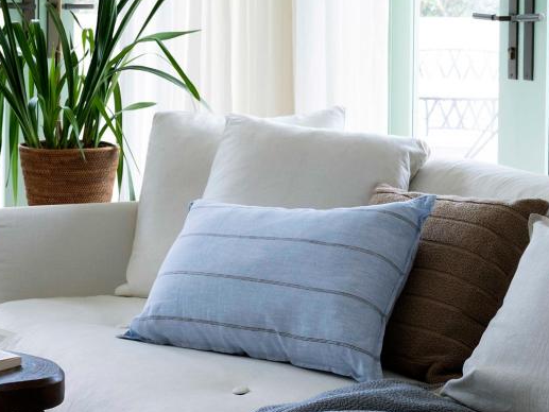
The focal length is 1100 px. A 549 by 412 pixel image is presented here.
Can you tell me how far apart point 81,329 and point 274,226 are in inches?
22.0

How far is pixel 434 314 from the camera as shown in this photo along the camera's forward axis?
2313mm

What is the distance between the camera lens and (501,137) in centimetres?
366

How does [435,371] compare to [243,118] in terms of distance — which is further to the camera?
[243,118]

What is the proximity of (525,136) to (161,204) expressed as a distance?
4.01 feet

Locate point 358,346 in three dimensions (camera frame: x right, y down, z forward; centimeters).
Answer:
(17, 29, 226)

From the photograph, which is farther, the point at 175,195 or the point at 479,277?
the point at 175,195

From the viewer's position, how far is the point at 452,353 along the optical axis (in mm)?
2263

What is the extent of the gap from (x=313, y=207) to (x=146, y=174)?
27.3 inches

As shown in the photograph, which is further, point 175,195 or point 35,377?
point 175,195

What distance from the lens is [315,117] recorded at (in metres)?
3.23

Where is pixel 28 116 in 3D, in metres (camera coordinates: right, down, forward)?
(-0.76, -0.28, 3.41)

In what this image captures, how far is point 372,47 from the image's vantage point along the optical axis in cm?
420

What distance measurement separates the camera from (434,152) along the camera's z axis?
404 cm

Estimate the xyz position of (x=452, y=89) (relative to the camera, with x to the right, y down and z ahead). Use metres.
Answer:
(0.64, -0.42, 3.96)

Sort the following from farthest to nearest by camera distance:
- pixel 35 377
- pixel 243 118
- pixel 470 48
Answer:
pixel 470 48 → pixel 243 118 → pixel 35 377

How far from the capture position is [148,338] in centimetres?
256

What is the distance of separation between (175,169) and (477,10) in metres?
1.28

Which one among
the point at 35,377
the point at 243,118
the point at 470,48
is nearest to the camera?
the point at 35,377

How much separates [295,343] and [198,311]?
0.27 meters

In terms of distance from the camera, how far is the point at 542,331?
193cm

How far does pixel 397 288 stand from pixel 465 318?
160 mm

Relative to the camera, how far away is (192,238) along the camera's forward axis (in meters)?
2.62
